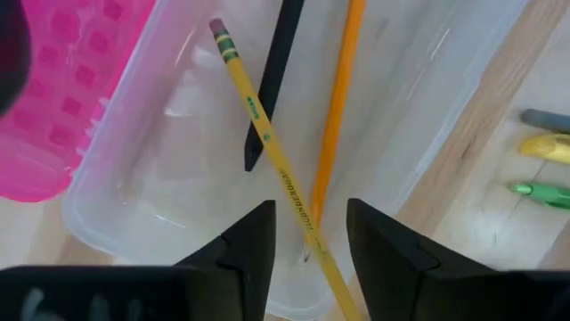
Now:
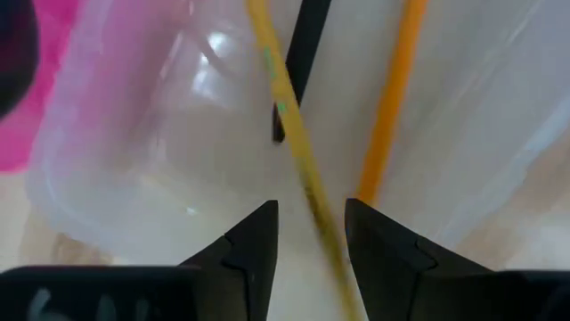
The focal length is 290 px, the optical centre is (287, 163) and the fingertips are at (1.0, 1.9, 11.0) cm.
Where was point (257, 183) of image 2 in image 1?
[231, 201]
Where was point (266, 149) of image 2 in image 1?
[238, 175]
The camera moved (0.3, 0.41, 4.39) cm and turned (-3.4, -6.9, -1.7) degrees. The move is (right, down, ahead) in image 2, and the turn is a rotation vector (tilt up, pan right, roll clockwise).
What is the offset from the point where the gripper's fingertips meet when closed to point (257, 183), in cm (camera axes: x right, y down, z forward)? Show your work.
Match in image 1: (231, 201)
Lens distortion: small
With the camera's turn undone = (231, 201) rotated by (3.4, 6.9, 1.7) degrees = (266, 182)
Disparity in x = 266 − 257 = 9 px, too small to triangulate
Depth by eye ≈ 12.1 cm
Right of the camera = (x − centre x) × depth / focal length = (257 − 287) × 12.1 / 290 = -1.3 cm
Down from the camera = (y − centre y) × depth / focal length = (183 − 163) × 12.1 / 290 = 0.8 cm
From the fingertips = (right, down, depth) − fingertips = (-1.3, 0.8, 12.1) − (1.0, 1.9, 11.0) = (-2.3, -1.1, 1.1) cm
Is that point where the fingertips would close? maybe
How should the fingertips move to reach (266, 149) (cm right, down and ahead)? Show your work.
Match in image 1: (238, 175)
Lens distortion: small
With the camera's turn undone = (238, 175) rotated by (3.4, 6.9, 1.7) degrees = (273, 157)
Disparity in y = 157 − 149 = 8 px, too small to triangulate
Depth by eye ≈ 11.6 cm
Right of the camera = (x − centre x) × depth / focal length = (266 − 287) × 11.6 / 290 = -0.8 cm
Down from the camera = (y − centre y) × depth / focal length = (149 − 163) × 11.6 / 290 = -0.6 cm
From the fingertips = (right, down, depth) − fingertips = (-0.8, -0.6, 11.6) − (1.0, 1.9, 11.0) = (-1.8, -2.5, 0.6) cm
Is that point where the fingertips would close? no
